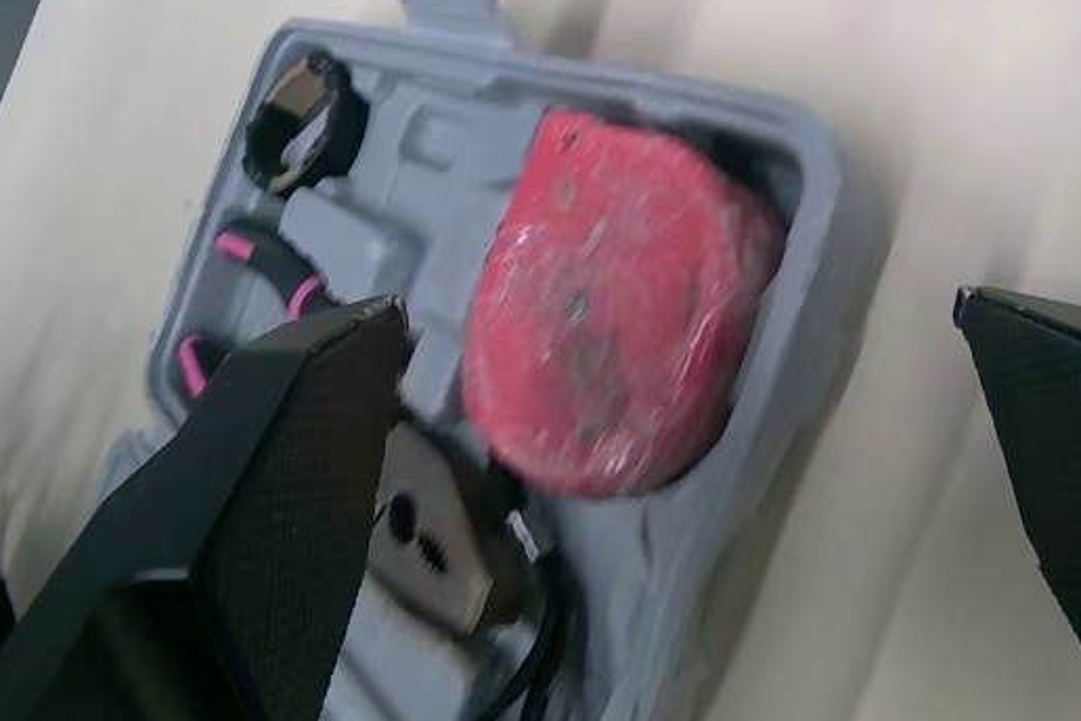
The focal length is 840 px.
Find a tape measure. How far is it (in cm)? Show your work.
Location: (610, 300)
Edges: (555, 491), (673, 137)
Span in the image = √((673 - 555)² + (491 - 137)²) = 373 px
True span ≈ 5.7 cm
Distance from the camera = focal length × true span / span in the image = 840 × 5.7 / 373 = 12.8 cm
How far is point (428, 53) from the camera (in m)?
0.190
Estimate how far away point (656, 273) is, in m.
0.123
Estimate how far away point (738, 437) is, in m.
0.114
